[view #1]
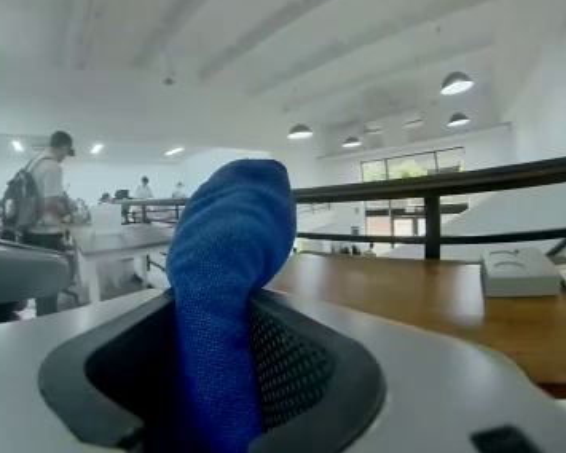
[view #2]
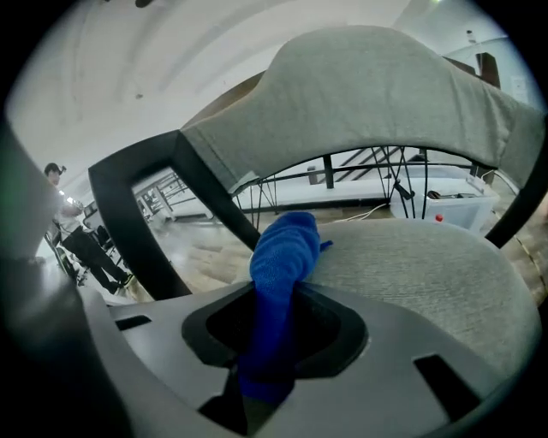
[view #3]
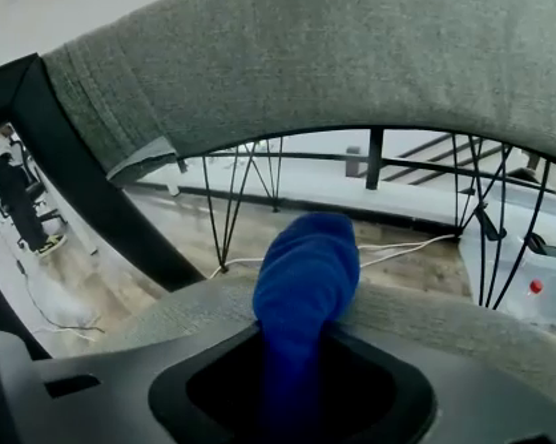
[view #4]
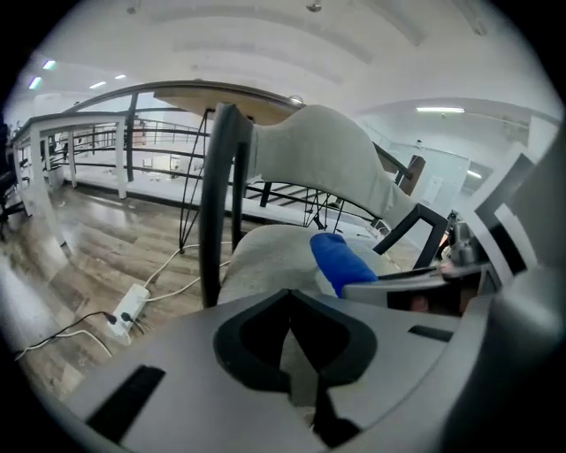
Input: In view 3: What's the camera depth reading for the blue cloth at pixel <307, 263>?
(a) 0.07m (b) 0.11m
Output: (b)
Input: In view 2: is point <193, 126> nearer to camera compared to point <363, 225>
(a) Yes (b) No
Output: (a)
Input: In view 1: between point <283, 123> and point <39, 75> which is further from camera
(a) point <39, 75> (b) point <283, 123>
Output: (b)
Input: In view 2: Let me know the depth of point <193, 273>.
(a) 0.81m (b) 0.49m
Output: (a)
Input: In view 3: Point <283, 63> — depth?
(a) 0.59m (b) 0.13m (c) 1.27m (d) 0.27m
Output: (b)
